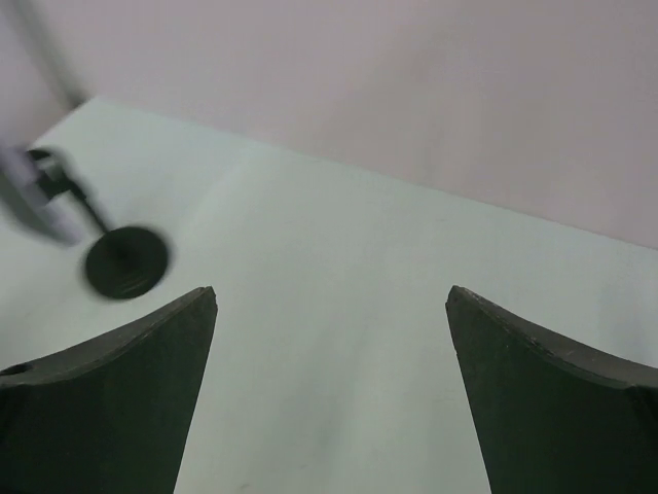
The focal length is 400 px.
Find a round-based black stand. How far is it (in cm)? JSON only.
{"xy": [126, 262], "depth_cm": 50.8}
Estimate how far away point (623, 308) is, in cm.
48.3
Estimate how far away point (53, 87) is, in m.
0.730
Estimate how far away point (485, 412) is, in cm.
11.3
